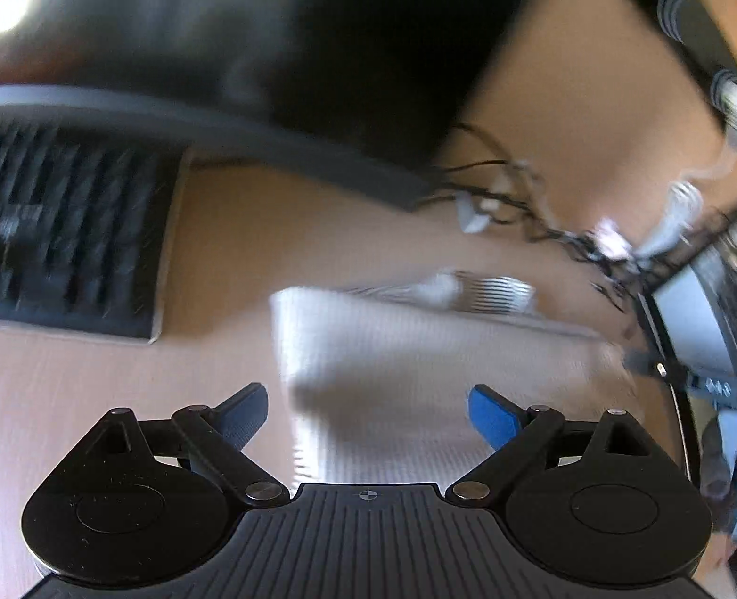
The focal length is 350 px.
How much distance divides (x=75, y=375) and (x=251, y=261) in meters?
0.127

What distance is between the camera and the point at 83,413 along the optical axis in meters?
0.122

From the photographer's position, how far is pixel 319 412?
160mm

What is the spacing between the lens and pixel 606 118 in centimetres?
28.1

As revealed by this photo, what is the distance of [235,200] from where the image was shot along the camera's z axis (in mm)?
230

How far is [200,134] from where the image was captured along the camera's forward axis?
126mm

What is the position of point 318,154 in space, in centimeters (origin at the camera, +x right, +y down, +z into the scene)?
(-2.1, -6.0, 13.7)

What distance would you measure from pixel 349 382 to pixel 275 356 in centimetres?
4.5

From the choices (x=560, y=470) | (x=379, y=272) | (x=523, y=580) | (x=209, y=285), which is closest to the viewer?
(x=523, y=580)

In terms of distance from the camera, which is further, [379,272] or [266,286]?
[379,272]

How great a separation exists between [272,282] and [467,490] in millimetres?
175

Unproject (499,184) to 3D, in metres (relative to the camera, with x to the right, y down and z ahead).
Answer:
(0.110, -0.097, 0.271)

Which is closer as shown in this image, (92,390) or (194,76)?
(194,76)

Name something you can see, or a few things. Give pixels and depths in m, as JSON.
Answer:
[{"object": "black keyboard", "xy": [69, 237], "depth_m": 0.127}]

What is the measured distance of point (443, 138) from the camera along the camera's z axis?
0.436ft

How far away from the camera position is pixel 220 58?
0.103 m

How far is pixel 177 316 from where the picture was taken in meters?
0.172

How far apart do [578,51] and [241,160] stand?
0.328 metres
